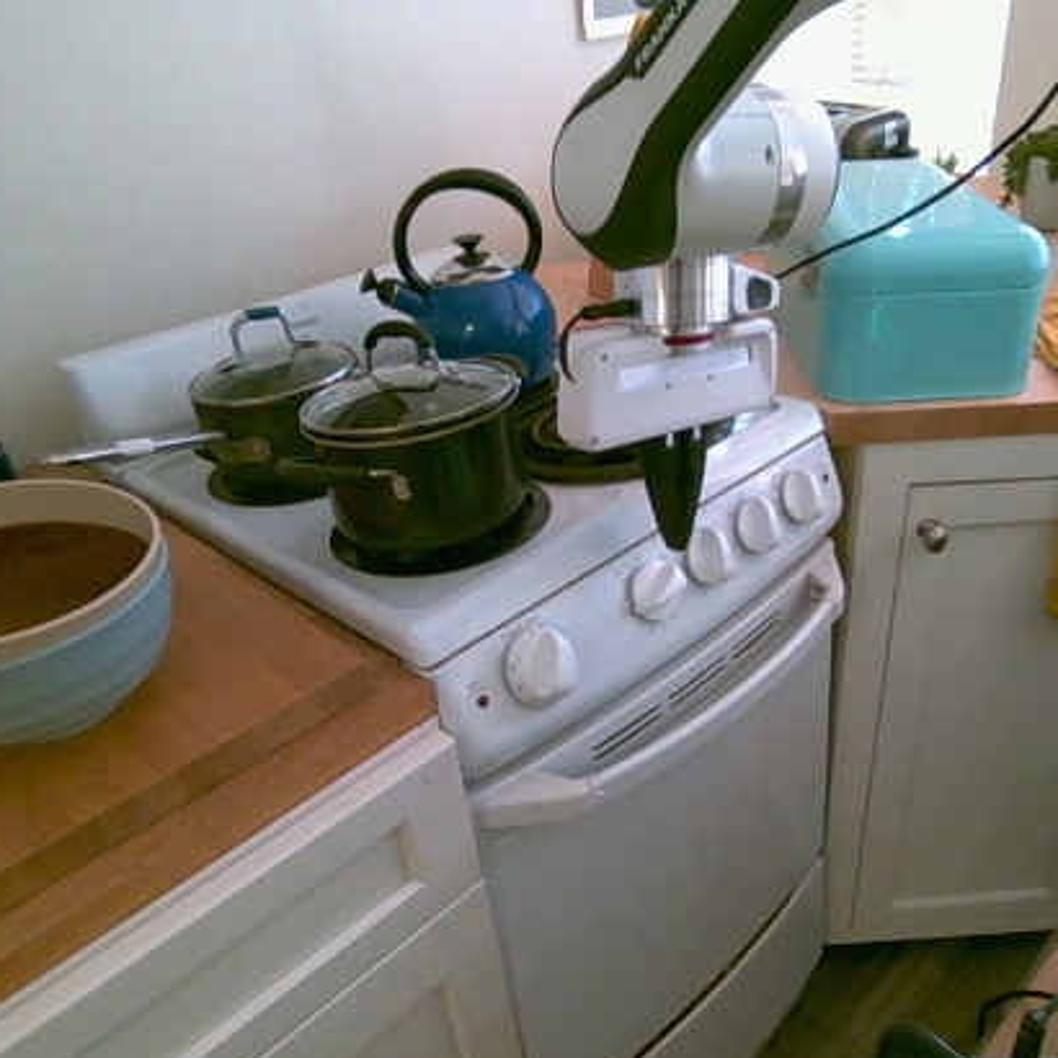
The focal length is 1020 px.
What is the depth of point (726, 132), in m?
0.577
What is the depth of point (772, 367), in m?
0.805
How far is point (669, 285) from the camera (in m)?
0.698
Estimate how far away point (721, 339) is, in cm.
76.0
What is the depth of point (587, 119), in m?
0.565
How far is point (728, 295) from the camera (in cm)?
72.2
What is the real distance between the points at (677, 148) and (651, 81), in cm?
3.4
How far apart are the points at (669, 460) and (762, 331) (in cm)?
12.4
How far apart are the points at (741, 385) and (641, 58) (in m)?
0.300
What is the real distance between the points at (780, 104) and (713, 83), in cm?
11.7
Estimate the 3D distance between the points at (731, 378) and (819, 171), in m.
0.193
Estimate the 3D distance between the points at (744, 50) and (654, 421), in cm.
28.7
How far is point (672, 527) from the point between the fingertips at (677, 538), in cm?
2.3
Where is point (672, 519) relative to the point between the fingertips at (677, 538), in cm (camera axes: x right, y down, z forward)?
-0.6, -1.2, -2.5
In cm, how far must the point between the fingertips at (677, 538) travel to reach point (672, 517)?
3.0
